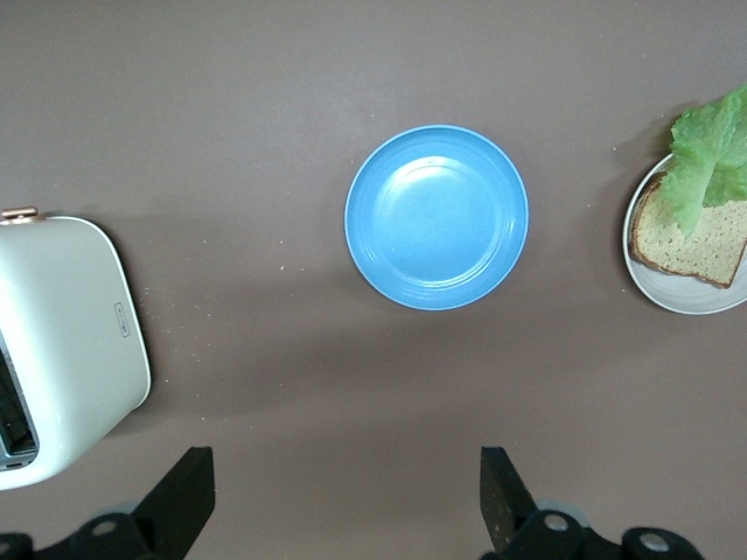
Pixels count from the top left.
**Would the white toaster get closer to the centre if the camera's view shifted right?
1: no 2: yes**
1: no

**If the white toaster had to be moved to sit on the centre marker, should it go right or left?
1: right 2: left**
1: right

